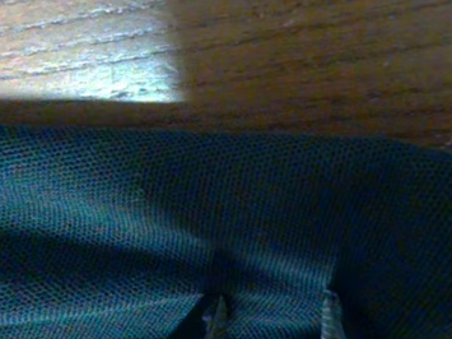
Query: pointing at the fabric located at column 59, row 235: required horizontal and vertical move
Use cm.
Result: Left: 4.4 cm / up: 2.4 cm.
